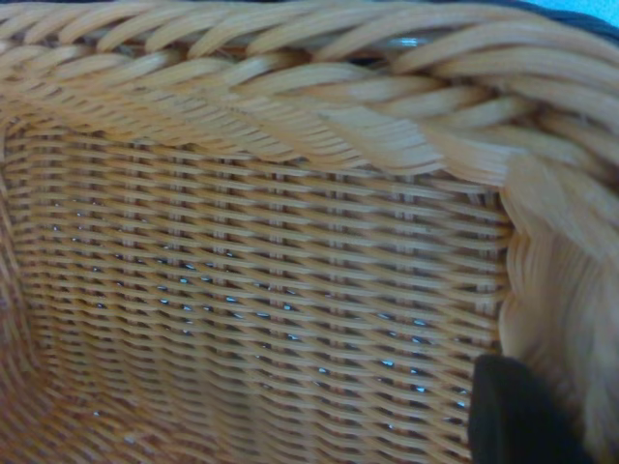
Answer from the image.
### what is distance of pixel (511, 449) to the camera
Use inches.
Its depth is about 3.5 inches.

